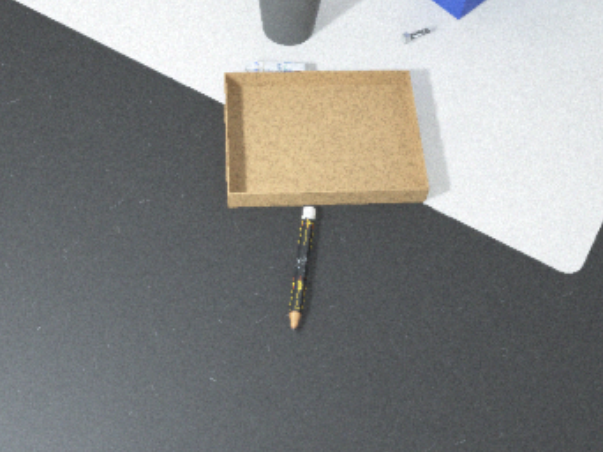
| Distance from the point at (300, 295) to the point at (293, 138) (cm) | 16 |
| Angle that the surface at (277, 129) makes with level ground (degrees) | 0 |
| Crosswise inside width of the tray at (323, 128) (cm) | 12 |
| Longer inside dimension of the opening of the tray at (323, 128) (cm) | 16 |
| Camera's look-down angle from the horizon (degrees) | 58 |
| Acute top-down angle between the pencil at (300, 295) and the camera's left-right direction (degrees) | 83 |
